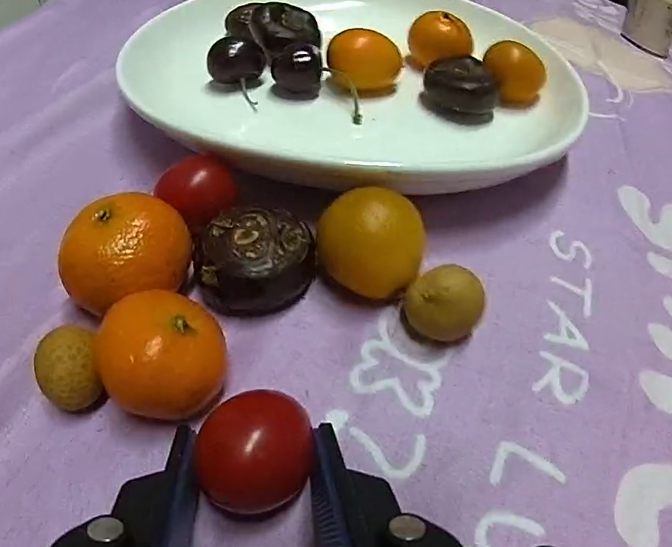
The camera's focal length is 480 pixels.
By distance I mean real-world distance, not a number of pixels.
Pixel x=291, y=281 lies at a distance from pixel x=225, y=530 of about 3 inches.
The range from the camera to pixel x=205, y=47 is 11 inches.
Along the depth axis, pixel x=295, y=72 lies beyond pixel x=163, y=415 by 4 inches.
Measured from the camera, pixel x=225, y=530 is 4 inches away.
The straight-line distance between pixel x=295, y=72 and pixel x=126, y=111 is 4 inches.
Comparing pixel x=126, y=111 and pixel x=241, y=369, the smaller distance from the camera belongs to pixel x=241, y=369.
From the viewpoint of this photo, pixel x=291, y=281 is 6 inches away.
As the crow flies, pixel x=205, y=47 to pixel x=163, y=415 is 10 inches.
